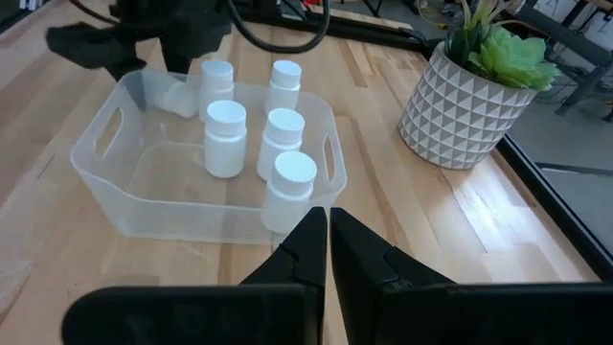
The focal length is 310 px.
- Estimate the camera's range to point column 455, row 244. Reply in plain English.
- I'd say 0.332m.
- Which is at a greater distance from the camera, point column 99, row 183 or point column 397, row 323? Reply in plain English.
- point column 99, row 183
- For this image, is the camera closer to point column 522, row 157 or not, when compared with point column 588, row 109? Yes or no?
- yes
- How far back from the lens is point column 605, row 127? Reply in plain English.
- Around 2.811m.
- Camera distance of point column 211, row 246? Reply in plain English.
- Depth: 0.270m.
